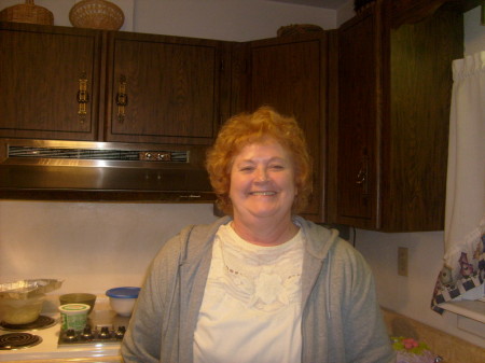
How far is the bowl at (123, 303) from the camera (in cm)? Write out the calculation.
Endpoints: (105, 293), (139, 293)
True size: about 15.1 cm
Size in the image = 139 - 105 = 34 px
Focal length: about 490 px
Depth = focal length * true size / size in the image = 490 * 15.1 / 34 = 217.6 cm
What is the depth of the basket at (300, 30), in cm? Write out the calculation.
Endpoints: (276, 34), (323, 28)
True size: about 20.2 cm
Size in the image = sqrt((323 - 276)^2 + (34 - 28)^2) = 47 px
Depth = focal length * true size / size in the image = 490 * 20.2 / 47 = 210.6 cm
